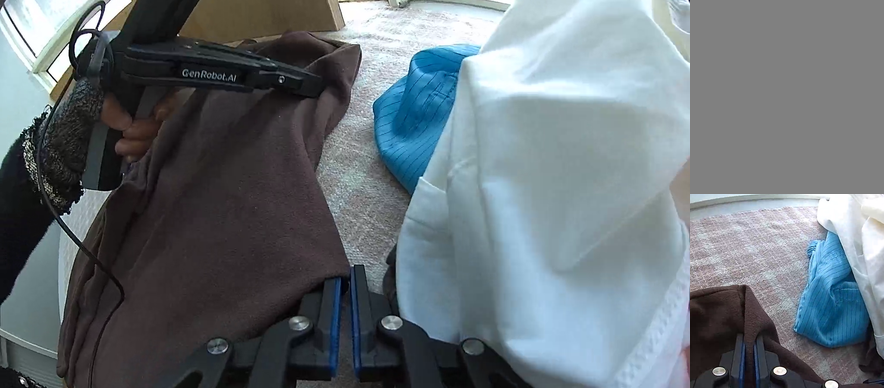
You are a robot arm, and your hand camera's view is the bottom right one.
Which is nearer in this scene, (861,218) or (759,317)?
(759,317)

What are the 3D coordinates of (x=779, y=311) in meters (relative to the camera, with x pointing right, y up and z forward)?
(-0.006, -0.018, 0.139)

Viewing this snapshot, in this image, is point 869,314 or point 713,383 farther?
point 869,314

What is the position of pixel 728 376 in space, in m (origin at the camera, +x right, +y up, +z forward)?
(-0.025, -0.039, 0.065)

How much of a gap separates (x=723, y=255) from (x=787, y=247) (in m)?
0.072

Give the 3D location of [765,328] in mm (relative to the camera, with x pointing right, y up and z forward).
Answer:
(-14, -25, 108)

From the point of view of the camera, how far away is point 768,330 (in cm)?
10.9

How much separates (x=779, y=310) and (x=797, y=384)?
0.081 meters

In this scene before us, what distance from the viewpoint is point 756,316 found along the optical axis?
4.25 inches

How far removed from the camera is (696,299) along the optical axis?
97 millimetres

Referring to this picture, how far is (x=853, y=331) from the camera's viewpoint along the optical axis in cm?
15.3

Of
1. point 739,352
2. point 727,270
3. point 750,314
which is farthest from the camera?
point 727,270

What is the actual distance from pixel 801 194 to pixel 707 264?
0.220 m

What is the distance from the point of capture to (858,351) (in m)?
0.155

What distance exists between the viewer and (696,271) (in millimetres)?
125

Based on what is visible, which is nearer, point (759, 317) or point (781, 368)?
point (781, 368)

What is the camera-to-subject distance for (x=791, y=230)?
197mm

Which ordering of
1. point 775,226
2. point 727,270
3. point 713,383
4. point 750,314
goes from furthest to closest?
point 775,226
point 727,270
point 750,314
point 713,383

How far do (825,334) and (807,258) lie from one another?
3.31 inches

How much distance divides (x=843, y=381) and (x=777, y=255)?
0.140m

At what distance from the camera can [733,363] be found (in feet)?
0.244

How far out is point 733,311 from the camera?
0.104 m

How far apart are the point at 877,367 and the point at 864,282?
0.088m
